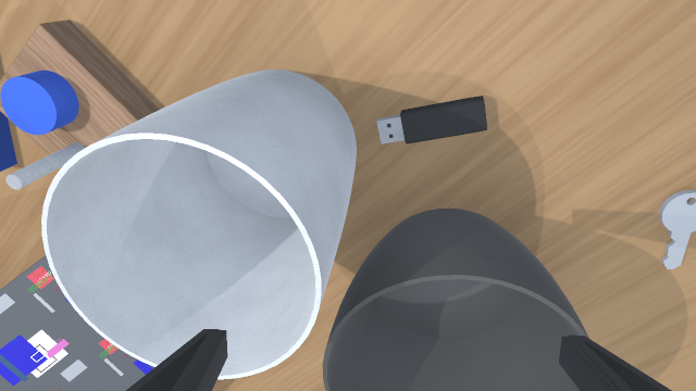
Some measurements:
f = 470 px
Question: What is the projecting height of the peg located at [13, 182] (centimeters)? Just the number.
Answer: 4.2

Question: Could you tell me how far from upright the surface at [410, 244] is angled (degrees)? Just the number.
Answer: 7

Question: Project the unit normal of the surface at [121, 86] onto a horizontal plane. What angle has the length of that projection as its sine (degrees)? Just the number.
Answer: 90

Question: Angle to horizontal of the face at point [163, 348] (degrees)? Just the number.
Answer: 90

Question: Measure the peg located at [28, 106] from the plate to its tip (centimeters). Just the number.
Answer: 1.6

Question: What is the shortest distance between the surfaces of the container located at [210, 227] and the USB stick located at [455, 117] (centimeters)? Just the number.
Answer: 1.2

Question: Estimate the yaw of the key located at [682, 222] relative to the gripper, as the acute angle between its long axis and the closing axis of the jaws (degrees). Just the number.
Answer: 78

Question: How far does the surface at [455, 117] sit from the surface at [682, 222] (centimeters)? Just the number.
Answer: 12.4

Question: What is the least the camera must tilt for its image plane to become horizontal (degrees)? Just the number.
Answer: 27

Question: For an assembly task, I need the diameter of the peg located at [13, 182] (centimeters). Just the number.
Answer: 0.7

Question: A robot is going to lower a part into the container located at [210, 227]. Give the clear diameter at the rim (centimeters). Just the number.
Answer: 8.5

